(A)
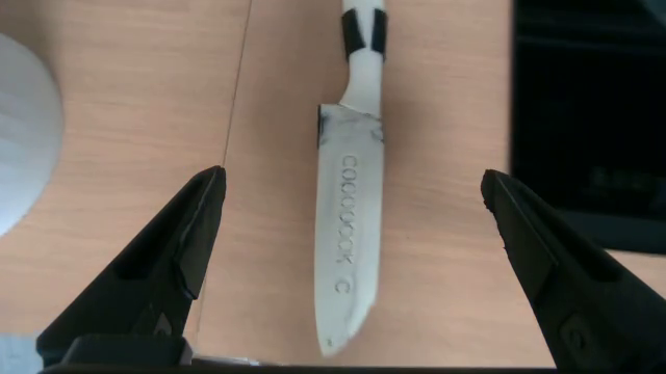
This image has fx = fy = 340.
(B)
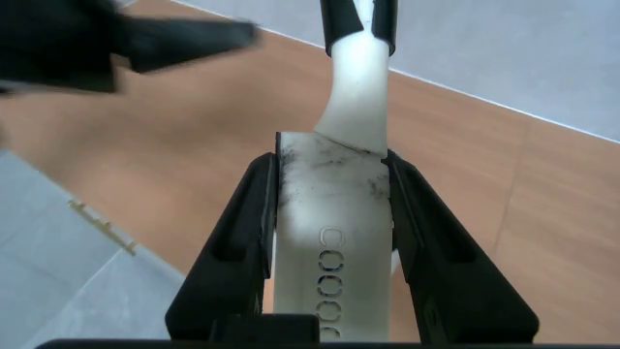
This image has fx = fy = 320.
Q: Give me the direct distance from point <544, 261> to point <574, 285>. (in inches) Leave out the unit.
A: 1.5
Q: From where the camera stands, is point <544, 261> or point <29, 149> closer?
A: point <544, 261>
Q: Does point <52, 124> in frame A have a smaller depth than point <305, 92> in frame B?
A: yes
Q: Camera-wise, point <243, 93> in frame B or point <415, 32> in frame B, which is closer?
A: point <415, 32> in frame B
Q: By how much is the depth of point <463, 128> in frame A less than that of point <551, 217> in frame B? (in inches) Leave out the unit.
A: 9.3
